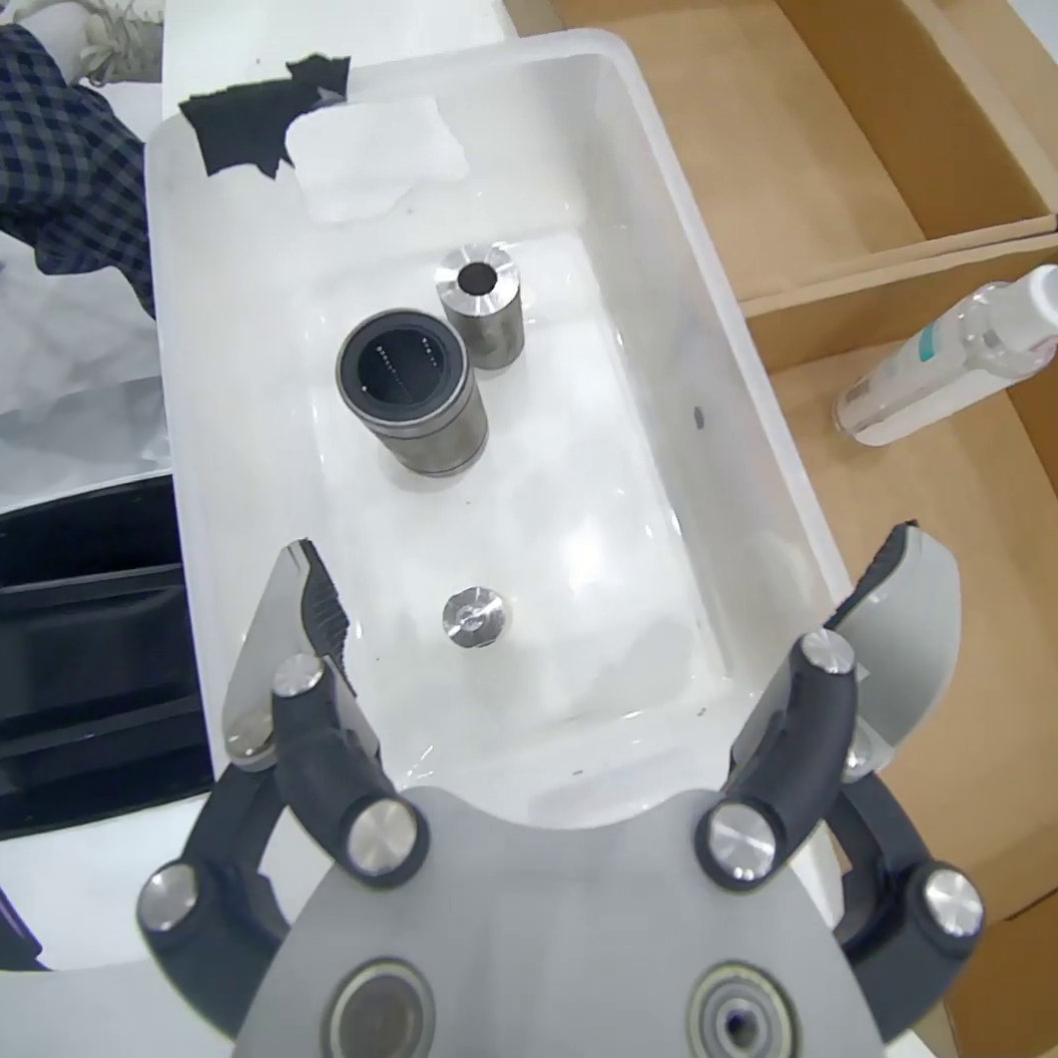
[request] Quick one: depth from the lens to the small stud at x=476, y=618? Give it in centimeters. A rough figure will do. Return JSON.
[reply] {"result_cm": 19}
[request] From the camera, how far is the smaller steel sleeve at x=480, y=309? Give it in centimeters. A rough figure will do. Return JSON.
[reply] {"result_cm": 21}
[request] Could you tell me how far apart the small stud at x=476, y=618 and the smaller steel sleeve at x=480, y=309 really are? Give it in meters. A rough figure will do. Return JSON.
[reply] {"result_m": 0.14}
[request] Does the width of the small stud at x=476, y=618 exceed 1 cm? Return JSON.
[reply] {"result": true}
